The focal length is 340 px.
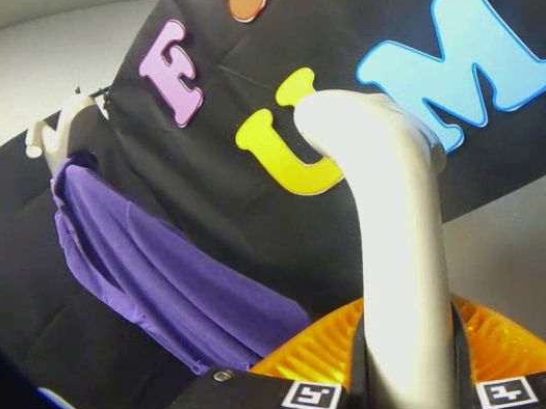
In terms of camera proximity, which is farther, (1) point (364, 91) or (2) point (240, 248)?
(2) point (240, 248)

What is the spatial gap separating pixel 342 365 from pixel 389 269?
4.1 cm

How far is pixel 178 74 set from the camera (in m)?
1.008

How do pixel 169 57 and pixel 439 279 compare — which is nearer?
pixel 439 279

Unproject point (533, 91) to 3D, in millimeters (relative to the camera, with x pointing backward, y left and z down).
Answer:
(-469, -478, -240)

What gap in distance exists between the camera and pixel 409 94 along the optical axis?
2.085 ft

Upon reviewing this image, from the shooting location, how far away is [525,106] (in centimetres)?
49.3

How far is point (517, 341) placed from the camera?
0.263 ft

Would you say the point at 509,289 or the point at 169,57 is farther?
the point at 169,57

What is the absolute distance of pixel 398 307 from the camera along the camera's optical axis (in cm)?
10.1

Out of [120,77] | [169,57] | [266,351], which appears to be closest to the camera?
[266,351]

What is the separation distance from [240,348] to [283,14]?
80.3cm

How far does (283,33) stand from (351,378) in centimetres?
85.4

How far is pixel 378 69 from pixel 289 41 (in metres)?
0.251

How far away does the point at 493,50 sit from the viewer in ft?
1.571

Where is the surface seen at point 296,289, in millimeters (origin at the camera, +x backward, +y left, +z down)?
(-1069, -59, 308)

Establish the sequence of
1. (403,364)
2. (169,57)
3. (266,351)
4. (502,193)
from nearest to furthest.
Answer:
(403,364)
(266,351)
(502,193)
(169,57)

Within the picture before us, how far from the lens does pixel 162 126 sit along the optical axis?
1147 millimetres

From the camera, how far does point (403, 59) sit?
605 millimetres

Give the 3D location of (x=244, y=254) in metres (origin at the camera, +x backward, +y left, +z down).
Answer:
(-1.107, 0.099, 0.186)

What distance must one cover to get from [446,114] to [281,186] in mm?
507

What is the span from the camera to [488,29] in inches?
18.24
